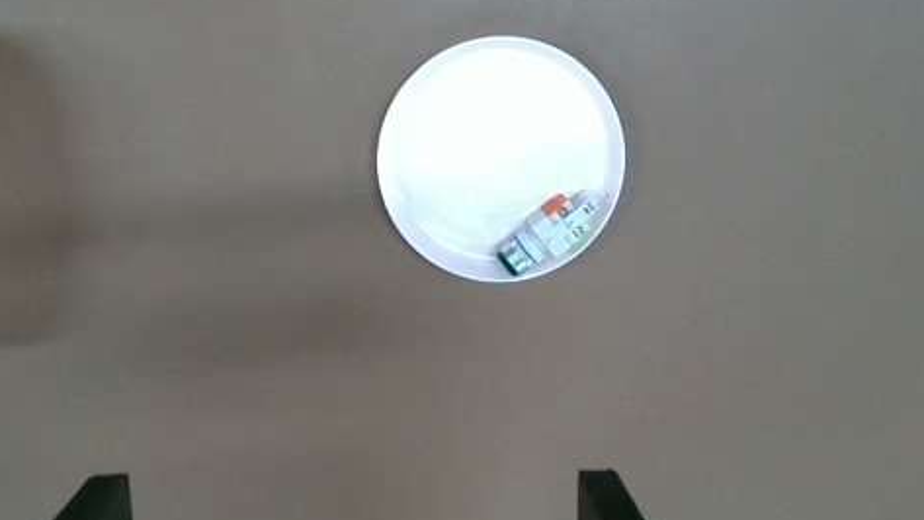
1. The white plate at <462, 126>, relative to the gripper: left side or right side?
right
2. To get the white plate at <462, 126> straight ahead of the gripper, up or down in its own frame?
up
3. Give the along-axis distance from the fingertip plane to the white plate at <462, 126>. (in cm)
42.4 cm
